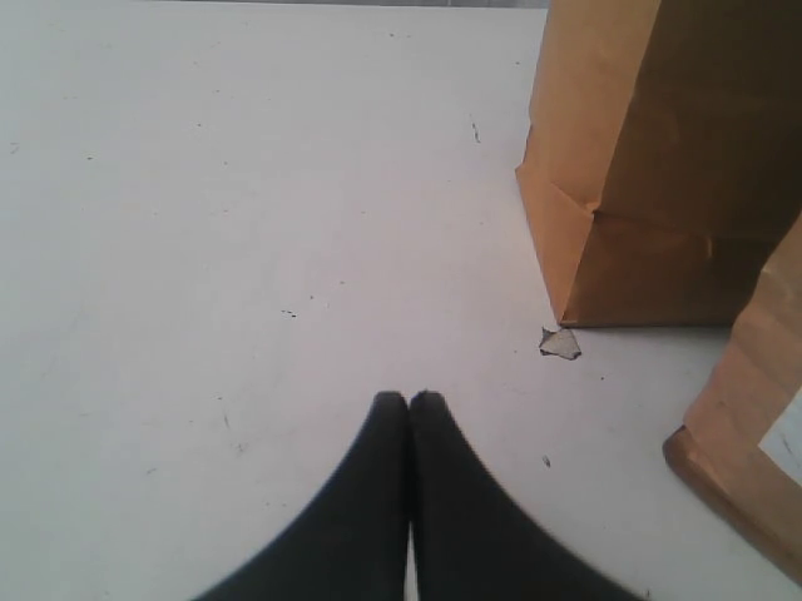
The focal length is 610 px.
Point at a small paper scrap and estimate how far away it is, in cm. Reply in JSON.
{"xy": [560, 344], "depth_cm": 31.3}
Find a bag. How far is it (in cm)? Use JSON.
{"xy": [664, 164], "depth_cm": 25.4}
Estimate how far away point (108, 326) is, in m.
0.315
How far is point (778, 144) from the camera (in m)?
0.242
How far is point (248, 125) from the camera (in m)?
0.474
